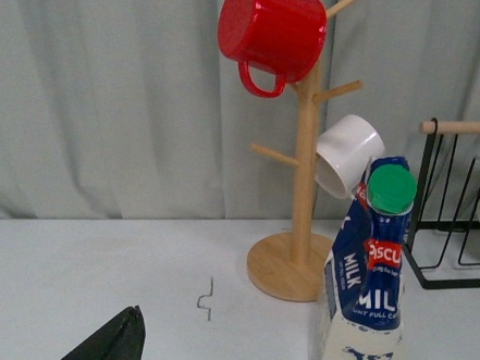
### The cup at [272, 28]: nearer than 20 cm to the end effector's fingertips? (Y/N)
N

